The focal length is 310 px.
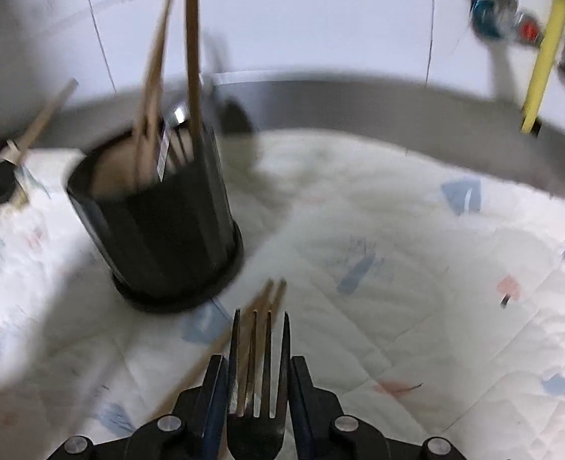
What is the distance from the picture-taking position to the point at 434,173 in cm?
27.1

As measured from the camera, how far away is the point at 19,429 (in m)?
0.132

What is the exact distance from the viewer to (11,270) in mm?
251

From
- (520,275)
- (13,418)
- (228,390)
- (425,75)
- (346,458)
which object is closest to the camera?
(346,458)

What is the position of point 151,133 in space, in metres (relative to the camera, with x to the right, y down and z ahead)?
(-0.094, -0.074, 0.206)

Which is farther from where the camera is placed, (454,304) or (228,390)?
(454,304)

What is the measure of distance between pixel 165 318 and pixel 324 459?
6.97 inches

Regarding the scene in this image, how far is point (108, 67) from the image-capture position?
272 mm

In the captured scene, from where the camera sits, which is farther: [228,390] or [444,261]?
[444,261]

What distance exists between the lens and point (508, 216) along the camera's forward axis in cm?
25.9

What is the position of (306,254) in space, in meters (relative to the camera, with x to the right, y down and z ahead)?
(0.019, 0.020, 0.247)

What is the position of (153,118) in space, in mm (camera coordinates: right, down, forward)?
(-92, -86, 205)

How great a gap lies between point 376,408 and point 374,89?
0.255 metres

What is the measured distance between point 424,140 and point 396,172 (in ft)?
0.163

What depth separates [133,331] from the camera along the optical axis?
201mm

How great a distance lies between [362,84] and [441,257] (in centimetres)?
16.5

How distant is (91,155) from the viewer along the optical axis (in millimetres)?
192

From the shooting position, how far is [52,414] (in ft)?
0.482

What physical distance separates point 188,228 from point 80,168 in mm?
96

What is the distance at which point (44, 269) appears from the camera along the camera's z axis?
250 millimetres

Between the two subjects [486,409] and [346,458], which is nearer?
[346,458]

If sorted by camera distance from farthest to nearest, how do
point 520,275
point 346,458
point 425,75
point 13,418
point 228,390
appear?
1. point 425,75
2. point 520,275
3. point 13,418
4. point 228,390
5. point 346,458

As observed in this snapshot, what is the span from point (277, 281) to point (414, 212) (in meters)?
0.146
